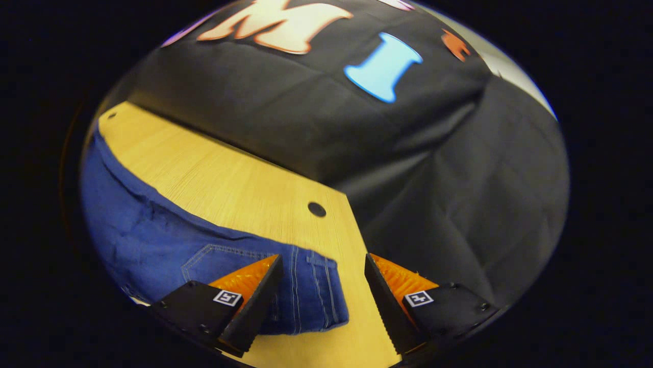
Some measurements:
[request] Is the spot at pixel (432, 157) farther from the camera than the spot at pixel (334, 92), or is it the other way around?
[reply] The spot at pixel (432, 157)
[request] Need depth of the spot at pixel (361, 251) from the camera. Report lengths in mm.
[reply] About 363 millimetres
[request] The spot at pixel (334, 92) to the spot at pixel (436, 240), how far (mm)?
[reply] About 598 millimetres
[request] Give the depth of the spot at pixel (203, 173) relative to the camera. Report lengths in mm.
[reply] About 259 millimetres
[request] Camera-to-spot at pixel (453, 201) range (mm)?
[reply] About 450 millimetres
